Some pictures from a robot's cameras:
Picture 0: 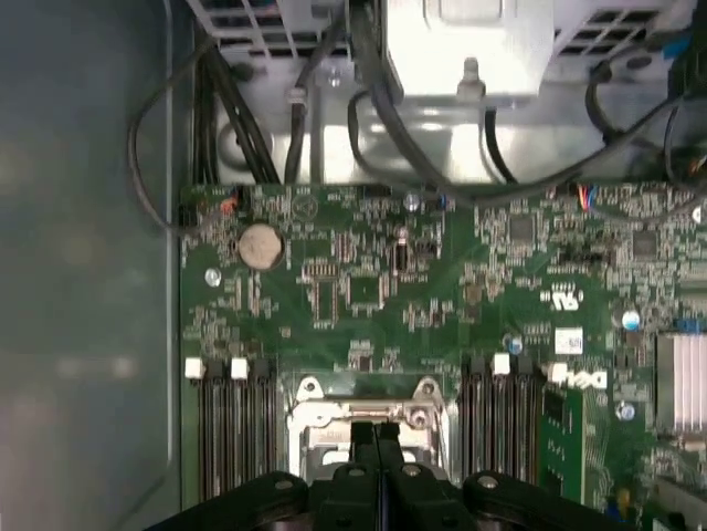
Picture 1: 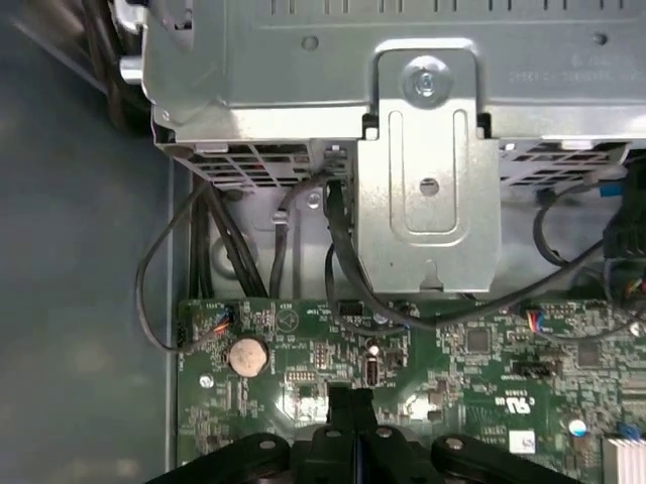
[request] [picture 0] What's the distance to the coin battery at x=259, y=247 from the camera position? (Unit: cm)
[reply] 20.3
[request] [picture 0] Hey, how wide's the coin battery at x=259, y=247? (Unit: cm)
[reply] 2.1
